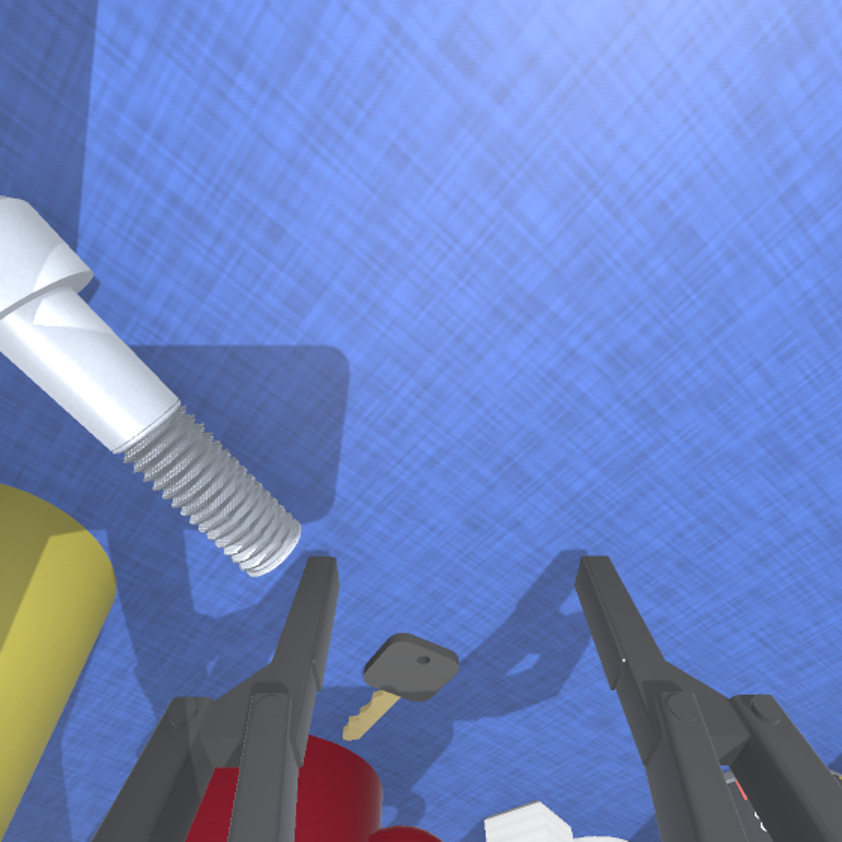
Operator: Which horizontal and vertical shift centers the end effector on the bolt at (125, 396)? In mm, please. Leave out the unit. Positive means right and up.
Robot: (-63, 55)
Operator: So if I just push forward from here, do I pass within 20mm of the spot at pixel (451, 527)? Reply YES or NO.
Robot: YES
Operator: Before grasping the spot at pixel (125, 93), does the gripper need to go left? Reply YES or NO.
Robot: YES
